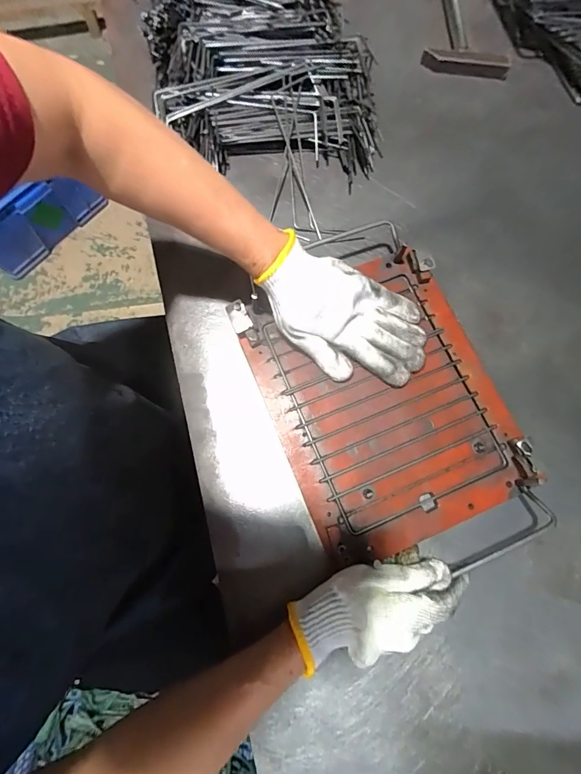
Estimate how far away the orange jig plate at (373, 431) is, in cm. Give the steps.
Opposite edges: (358, 265), (463, 522)
Real span ≈ 29.9 cm
Span in the image = √((463 - 358)² + (522 - 265)²) = 278 px
Focal length ≈ 380 px
Distance from the camera = focal length × real span / span in the image = 380 × 29.9 / 278 = 40.9 cm
